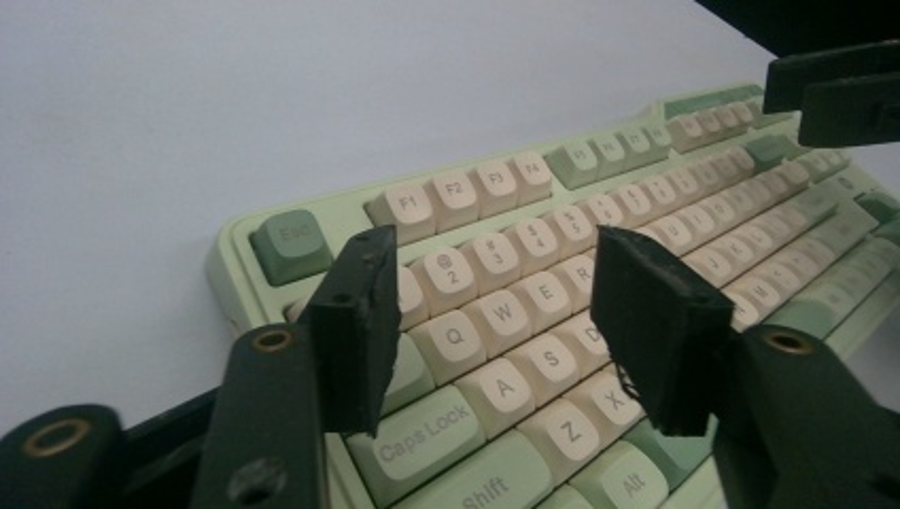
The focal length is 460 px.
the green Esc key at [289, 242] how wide 18 mm.
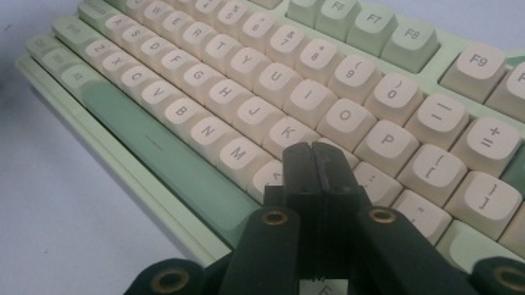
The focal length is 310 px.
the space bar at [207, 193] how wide 17 mm.
